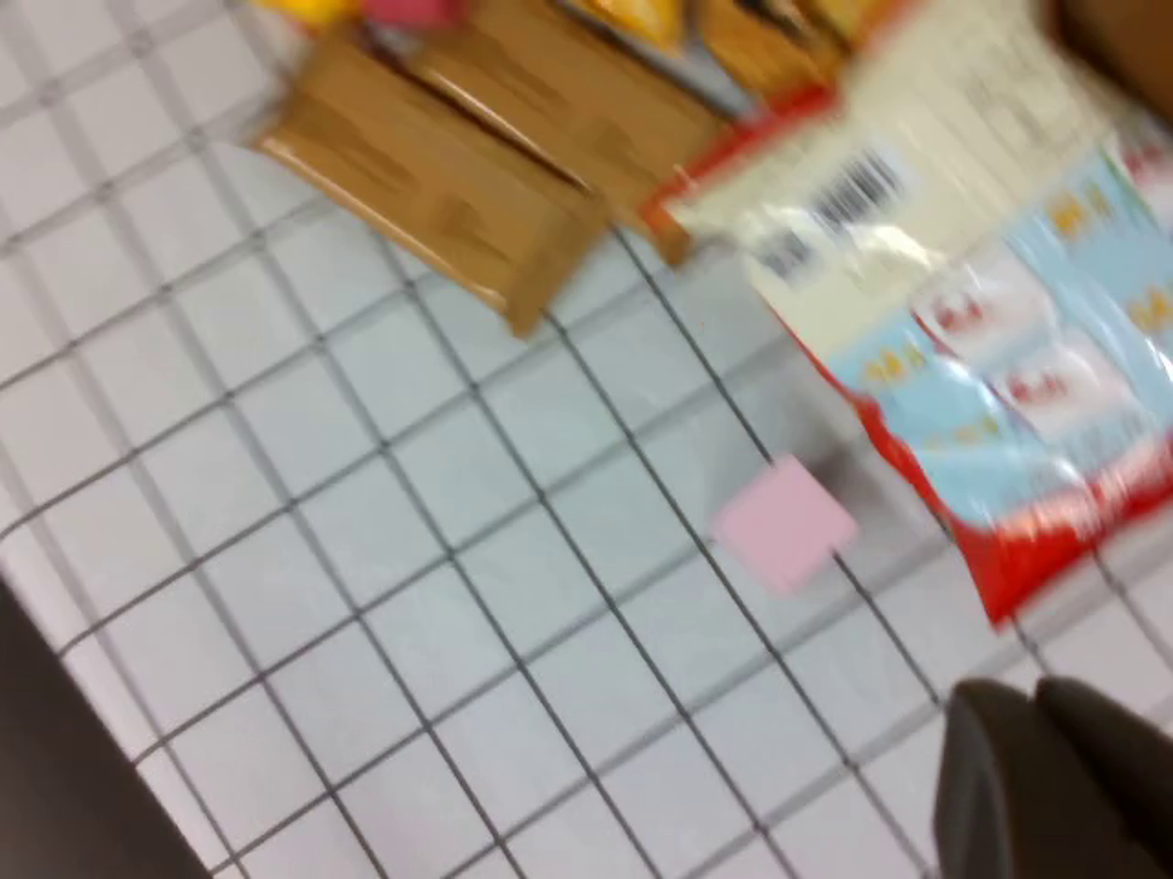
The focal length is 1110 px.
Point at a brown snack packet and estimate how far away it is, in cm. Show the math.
Position in the image: (482, 211)
Edge pixels: (297, 79), (569, 275)
Span in pixels = √((569 − 297)² + (275 − 79)²) = 335 px
Real span ≈ 12.6 cm
Depth = focal length × real span / span in pixels = 1110 × 12.6 / 335 = 41.7 cm
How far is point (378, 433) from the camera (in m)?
0.416
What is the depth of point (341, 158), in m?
0.413
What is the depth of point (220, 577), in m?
0.409
